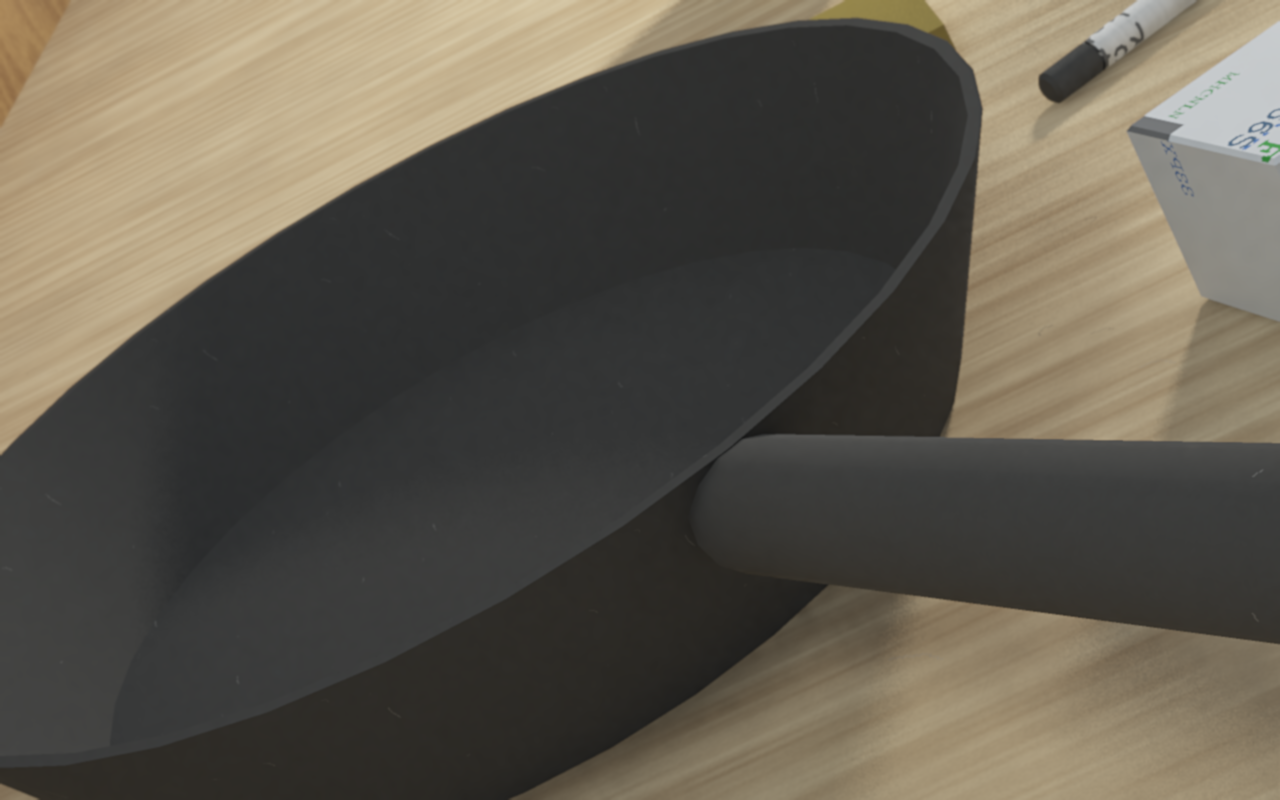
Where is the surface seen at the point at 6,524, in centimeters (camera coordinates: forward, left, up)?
(55.5, 13.6, -2.7)

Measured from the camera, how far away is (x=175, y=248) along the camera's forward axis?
81.2 centimetres

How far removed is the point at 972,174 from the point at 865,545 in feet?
0.388

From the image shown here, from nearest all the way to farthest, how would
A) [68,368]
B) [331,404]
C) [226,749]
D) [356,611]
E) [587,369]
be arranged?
[226,749] < [356,611] < [587,369] < [331,404] < [68,368]

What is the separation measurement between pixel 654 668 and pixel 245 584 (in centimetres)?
15.6

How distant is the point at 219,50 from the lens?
102.1 centimetres

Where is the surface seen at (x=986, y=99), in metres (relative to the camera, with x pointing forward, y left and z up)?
(0.593, -0.080, 0.069)

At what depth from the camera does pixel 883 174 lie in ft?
1.742

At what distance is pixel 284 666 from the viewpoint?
508 mm

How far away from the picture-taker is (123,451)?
1.905ft

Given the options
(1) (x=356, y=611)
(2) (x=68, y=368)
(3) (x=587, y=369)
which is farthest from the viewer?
(2) (x=68, y=368)

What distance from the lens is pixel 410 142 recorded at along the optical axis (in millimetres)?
787

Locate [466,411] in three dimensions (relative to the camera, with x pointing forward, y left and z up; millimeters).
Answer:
(574, 39, -3)

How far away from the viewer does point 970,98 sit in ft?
1.548

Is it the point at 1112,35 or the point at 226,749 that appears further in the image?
the point at 1112,35

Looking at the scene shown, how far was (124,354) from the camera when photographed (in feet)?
1.940

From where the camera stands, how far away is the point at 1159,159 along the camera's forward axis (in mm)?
445

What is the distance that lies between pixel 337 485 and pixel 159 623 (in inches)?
1.96

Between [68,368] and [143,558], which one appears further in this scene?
[68,368]

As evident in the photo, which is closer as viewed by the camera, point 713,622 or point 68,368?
point 713,622

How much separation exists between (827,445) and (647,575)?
47 millimetres

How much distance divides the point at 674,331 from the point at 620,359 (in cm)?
1.3

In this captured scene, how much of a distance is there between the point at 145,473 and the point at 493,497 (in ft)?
0.316
